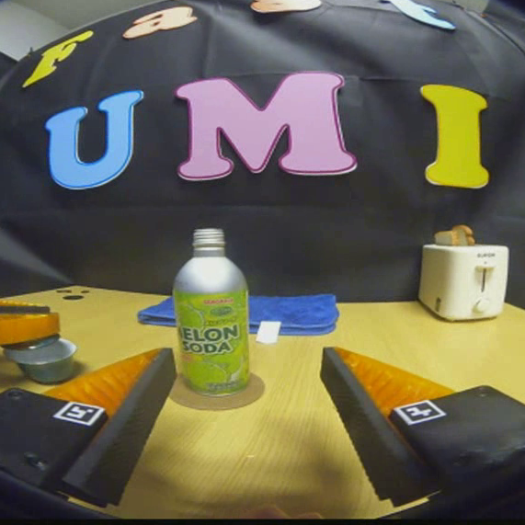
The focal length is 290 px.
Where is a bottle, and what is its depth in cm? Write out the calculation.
Pixel: (211, 299)
Opposite edges: (176, 313), (248, 310)
Size in the image = √((248 - 176)² + (313 - 310)²) = 72 px
Physical size ≈ 6.2 cm
Distance from the camera = focal length · physical size / size in the image = 290 · 6.2 / 72 = 25.0 cm
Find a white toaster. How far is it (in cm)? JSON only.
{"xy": [464, 268], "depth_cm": 37.8}
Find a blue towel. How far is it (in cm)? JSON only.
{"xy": [305, 314], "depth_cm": 45.9}
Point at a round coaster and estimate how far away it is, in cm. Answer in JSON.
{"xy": [183, 395], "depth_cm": 24.1}
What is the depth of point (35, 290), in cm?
63.8
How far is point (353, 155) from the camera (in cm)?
53.5
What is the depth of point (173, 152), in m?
0.60
